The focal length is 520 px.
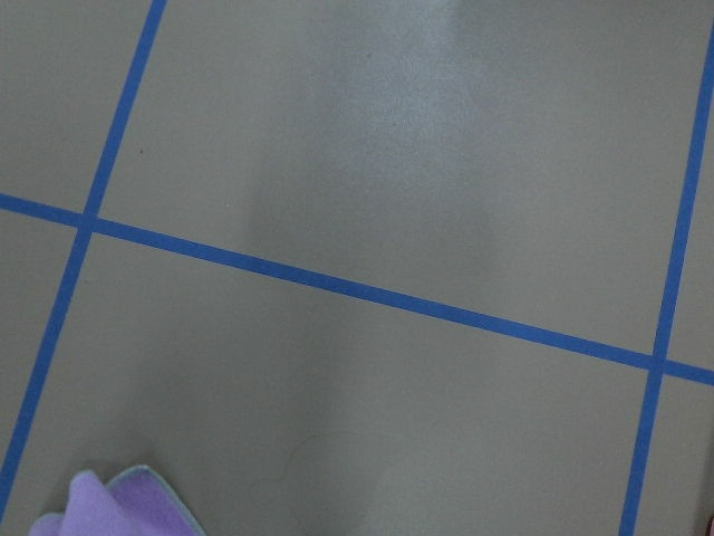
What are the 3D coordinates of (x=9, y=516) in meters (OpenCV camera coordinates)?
(-0.222, 0.159, 0.326)

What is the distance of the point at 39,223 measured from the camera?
1.135 ft

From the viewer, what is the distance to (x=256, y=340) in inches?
13.49

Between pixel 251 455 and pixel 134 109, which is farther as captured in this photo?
pixel 134 109

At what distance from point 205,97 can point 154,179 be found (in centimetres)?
6.7

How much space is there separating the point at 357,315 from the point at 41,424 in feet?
0.71

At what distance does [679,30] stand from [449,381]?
0.31 meters

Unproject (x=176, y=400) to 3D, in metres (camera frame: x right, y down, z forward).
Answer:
(-0.119, 0.087, 0.337)

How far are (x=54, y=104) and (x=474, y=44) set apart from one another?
0.30m

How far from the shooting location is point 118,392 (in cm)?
33.6

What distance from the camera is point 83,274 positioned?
0.34 meters

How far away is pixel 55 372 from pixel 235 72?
0.23 m

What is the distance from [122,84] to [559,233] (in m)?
0.32

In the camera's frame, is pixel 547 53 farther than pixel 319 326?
Yes

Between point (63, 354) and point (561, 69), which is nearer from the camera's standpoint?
point (63, 354)

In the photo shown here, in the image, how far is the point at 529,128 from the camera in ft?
1.19

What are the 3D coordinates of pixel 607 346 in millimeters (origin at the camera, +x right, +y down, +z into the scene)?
(169, 54, 350)

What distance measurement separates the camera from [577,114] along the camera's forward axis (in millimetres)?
366

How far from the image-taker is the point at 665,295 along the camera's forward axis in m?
0.35

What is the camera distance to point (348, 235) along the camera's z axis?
352mm

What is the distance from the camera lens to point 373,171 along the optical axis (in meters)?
0.36
